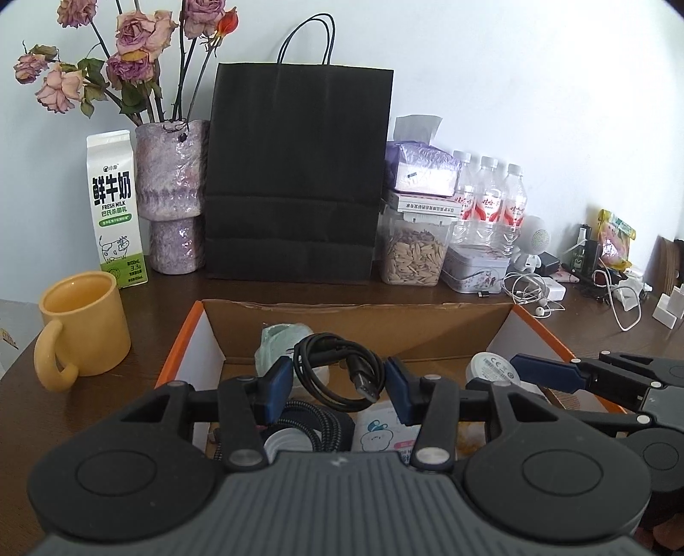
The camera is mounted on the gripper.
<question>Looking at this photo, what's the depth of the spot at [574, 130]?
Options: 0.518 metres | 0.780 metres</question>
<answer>0.518 metres</answer>
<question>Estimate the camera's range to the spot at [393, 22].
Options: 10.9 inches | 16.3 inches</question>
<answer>16.3 inches</answer>
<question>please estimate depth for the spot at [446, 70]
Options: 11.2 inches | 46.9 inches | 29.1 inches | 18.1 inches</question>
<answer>18.1 inches</answer>
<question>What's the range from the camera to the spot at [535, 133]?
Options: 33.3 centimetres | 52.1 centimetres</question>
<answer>52.1 centimetres</answer>
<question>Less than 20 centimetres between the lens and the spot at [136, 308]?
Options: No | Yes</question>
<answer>No</answer>
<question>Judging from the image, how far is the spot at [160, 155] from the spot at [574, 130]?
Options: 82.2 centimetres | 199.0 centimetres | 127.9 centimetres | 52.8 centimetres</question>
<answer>82.2 centimetres</answer>
